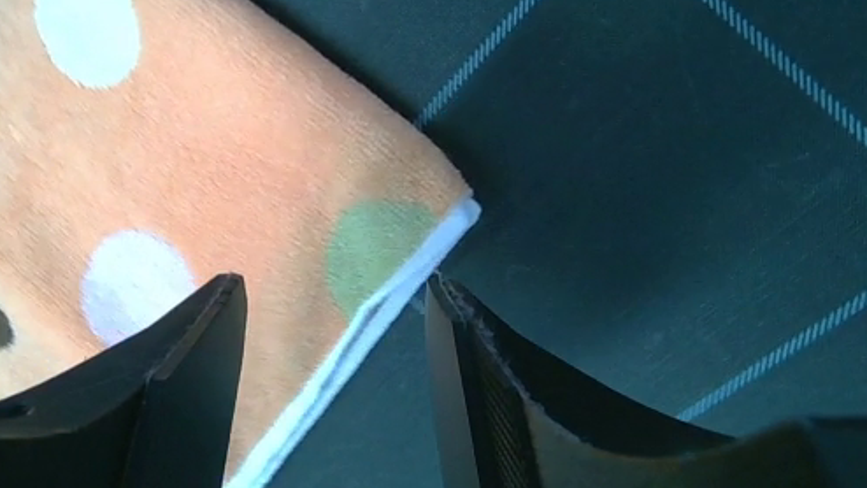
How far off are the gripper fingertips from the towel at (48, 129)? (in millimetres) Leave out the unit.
131
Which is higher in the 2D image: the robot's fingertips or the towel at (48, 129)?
the towel at (48, 129)
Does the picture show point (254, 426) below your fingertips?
yes
